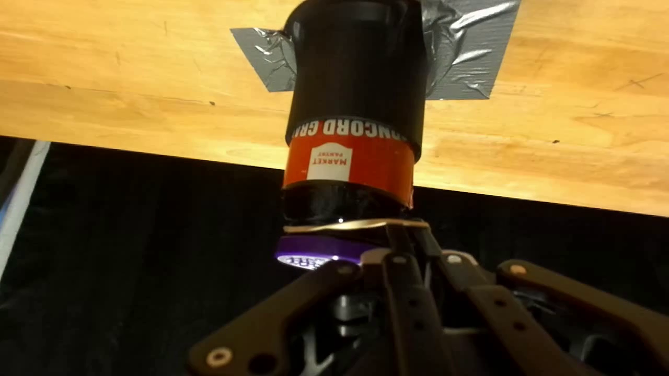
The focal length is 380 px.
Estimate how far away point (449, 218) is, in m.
0.72
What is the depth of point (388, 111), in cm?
19.6
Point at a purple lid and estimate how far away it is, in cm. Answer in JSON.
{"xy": [305, 251], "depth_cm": 17.9}
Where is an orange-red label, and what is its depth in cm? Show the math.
Pixel: (349, 150)
Opposite edges: (289, 148), (412, 167)
Span in the image = √((412 − 289)² + (167 − 148)²) = 124 px
True span ≈ 6.5 cm
Depth = focal length × true span ÷ span in the image = 380 × 6.5 ÷ 124 = 19.9 cm
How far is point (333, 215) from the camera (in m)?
0.18
